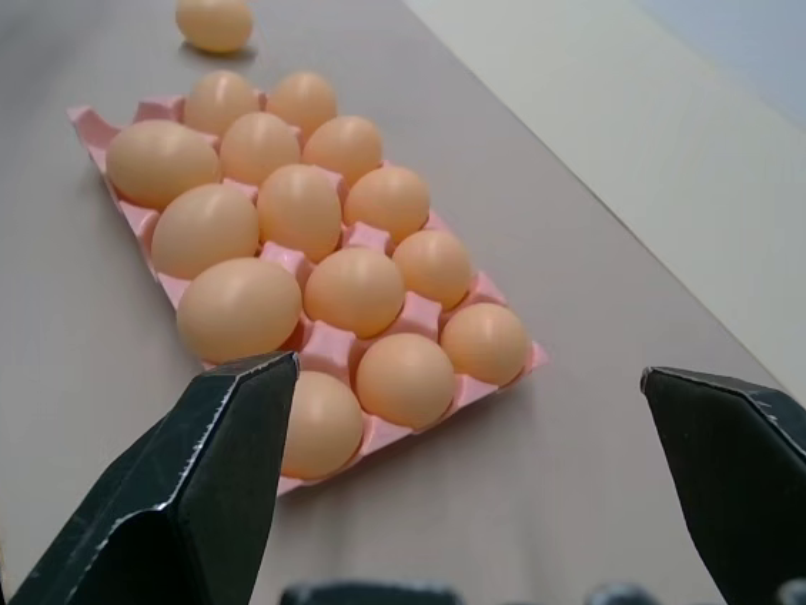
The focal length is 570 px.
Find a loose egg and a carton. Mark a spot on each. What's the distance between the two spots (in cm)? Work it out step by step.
Loose egg: at (214, 22), depth ~ 37.9 cm
Carton: at (84, 117), depth ~ 27.6 cm
Offset across the image ~ 10.9 cm
Depth offset = 37.9 - 27.6 = 10.3 cm
Total distance = sqrt(offset across the image**2 + depth offset**2) = sqrt(10.9**2 + 10.3**2) = 15.0 cm
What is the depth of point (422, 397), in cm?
21.5
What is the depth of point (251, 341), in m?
0.207
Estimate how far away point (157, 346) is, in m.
0.243
